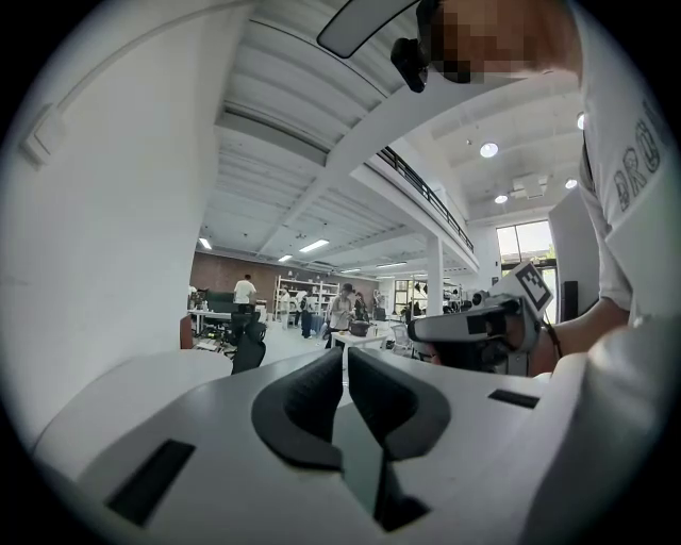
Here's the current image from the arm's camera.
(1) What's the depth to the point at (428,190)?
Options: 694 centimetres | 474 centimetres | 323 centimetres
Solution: 323 centimetres
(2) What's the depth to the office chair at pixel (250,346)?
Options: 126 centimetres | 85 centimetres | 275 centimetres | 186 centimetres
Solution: 126 centimetres
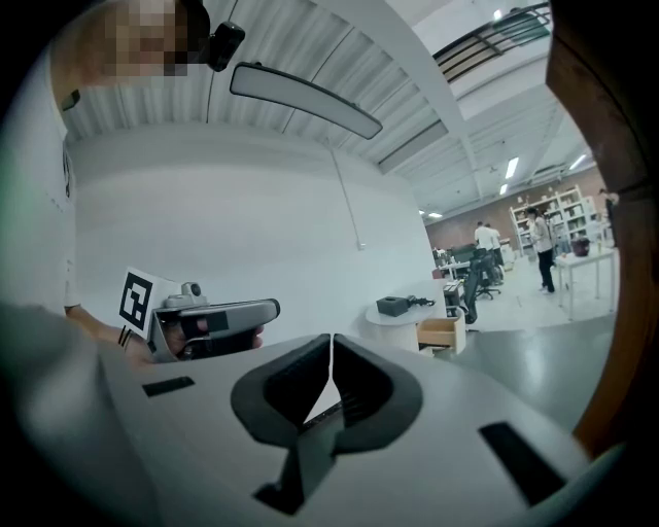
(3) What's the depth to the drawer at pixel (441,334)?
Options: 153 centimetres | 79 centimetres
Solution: 79 centimetres
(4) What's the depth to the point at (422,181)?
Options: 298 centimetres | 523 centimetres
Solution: 298 centimetres
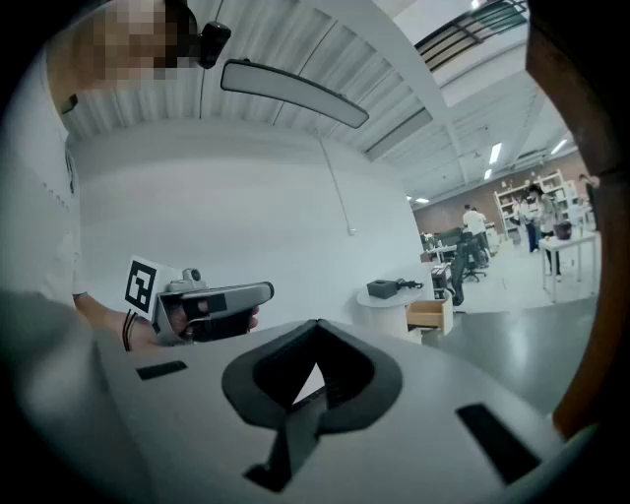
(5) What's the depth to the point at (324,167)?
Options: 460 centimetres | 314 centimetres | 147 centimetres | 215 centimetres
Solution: 147 centimetres
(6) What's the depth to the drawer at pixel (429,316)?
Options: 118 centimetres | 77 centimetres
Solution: 77 centimetres
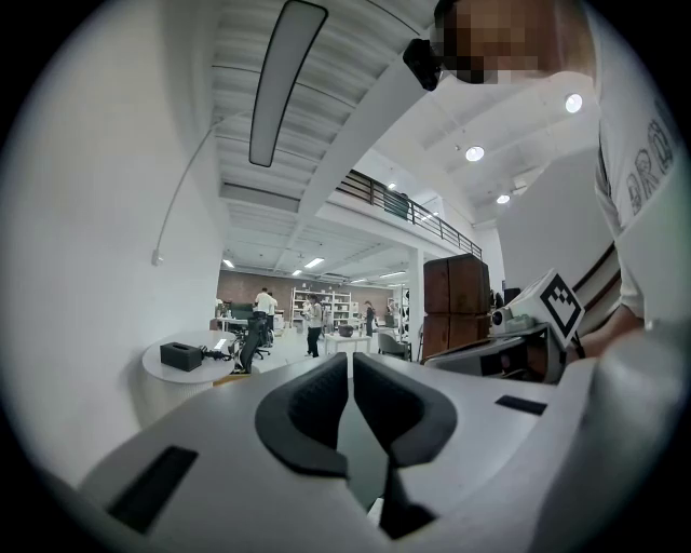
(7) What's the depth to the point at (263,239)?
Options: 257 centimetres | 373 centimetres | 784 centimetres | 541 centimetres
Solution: 373 centimetres
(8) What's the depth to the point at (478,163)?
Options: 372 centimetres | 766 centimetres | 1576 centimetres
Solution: 372 centimetres
